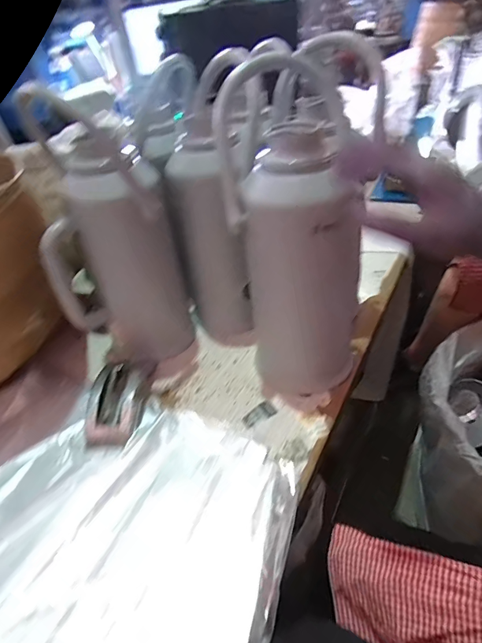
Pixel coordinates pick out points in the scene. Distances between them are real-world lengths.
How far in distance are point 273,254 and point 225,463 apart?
0.997 ft

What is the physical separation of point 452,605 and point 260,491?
0.25 metres

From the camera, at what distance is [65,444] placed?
24.27 inches

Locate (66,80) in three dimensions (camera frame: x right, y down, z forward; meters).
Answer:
(-0.936, -1.288, 2.148)

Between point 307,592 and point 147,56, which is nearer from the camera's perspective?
point 307,592

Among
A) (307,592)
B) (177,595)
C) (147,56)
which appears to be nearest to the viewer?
(177,595)

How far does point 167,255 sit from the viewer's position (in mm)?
653

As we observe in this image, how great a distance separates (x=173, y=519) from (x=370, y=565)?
0.27 metres

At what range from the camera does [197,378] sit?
0.72m

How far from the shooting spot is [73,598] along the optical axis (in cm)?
44.8

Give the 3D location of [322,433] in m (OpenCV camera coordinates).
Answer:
(0.121, 0.165, 0.593)

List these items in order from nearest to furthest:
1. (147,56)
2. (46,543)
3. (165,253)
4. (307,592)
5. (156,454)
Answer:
(46,543) < (156,454) < (165,253) < (307,592) < (147,56)

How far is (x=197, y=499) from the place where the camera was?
1.743 ft

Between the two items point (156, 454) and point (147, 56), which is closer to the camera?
point (156, 454)

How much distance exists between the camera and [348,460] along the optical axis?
120.6 cm

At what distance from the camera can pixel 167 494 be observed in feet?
1.77

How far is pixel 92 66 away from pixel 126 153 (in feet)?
6.89

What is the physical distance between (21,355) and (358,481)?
99.2 centimetres

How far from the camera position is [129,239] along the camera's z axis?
613 mm

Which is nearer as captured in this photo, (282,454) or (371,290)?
(282,454)

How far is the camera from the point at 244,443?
572 mm

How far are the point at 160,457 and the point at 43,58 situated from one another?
7.603 ft

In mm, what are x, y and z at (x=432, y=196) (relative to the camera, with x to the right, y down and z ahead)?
(157, -103, 331)
